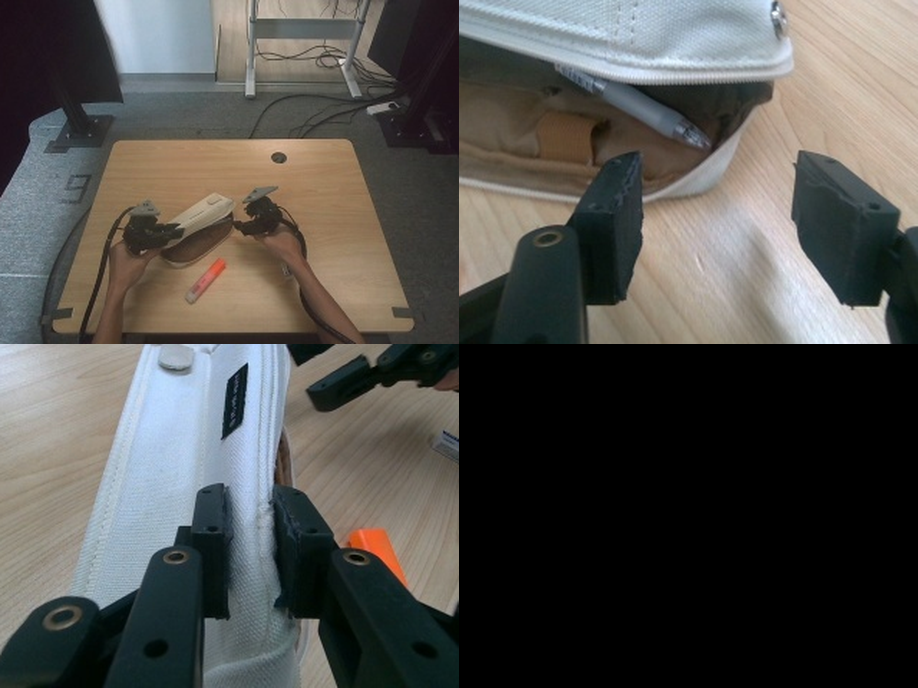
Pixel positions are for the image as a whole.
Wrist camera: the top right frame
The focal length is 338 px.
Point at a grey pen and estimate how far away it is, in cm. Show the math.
Location: (640, 107)
Opposite edges: (628, 114), (640, 92)
Size in the image = √((640 - 628)² + (114 - 92)²) = 25 px
Physical size ≈ 1.1 cm
Depth = focal length · physical size / size in the image = 338 · 1.1 / 25 = 14.9 cm
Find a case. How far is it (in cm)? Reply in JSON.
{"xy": [594, 11], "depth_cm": 9.3}
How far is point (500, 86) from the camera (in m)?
0.165
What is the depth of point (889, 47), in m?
0.184
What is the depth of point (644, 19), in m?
0.091
